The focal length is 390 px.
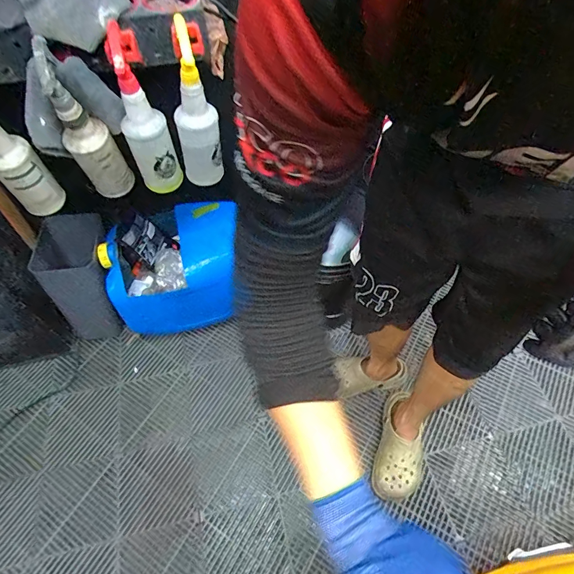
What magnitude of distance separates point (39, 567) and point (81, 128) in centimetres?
95.8

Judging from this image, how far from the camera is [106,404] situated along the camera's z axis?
108.7 cm

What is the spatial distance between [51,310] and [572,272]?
1.15 meters

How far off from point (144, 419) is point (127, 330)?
29.4cm

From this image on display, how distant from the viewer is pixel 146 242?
1.08m

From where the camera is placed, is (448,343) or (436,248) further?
(448,343)

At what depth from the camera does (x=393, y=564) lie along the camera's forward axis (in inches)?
12.10

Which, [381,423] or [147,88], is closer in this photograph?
[147,88]

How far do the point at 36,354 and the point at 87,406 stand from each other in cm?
20.8

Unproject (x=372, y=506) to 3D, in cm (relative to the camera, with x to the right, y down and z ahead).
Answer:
(7.8, 19.9, 35.1)

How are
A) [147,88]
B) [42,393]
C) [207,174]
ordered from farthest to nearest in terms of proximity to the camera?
[42,393] > [207,174] > [147,88]

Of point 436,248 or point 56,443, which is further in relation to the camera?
point 56,443

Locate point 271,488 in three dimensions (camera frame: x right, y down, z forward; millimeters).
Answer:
(-40, 504, 967)

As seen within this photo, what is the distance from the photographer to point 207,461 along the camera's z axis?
1.00m

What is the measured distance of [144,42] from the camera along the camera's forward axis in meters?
0.65

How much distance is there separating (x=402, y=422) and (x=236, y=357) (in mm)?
494

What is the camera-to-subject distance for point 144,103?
2.202 feet

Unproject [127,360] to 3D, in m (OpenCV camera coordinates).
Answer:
(-0.480, 0.221, 1.163)

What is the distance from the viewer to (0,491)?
949 millimetres

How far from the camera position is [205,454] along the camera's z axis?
39.92 inches

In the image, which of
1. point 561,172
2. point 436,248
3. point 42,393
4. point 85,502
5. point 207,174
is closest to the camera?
point 561,172

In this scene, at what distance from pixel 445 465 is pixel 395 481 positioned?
0.16m

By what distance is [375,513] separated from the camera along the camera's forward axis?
13.68 inches
